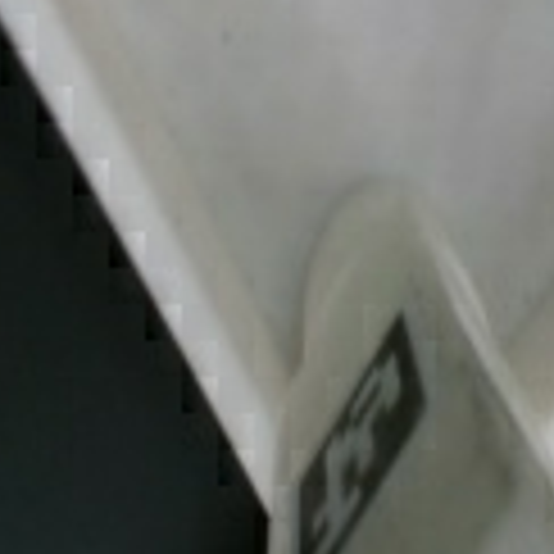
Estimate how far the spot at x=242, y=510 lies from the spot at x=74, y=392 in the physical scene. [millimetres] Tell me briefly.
Roughly 36 millimetres.
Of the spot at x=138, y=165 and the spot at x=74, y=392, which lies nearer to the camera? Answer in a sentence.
It looks like the spot at x=138, y=165 is nearer.
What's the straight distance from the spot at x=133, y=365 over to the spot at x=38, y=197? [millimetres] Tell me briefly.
About 25 millimetres.
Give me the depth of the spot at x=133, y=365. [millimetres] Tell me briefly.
Close to 150 millimetres.
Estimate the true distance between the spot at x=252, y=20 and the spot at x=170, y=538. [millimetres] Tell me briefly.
Roughly 64 millimetres in a straight line.
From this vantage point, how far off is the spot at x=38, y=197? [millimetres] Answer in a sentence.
It's 145 millimetres away.
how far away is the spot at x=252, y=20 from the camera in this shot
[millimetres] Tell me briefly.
137 millimetres, roughly.
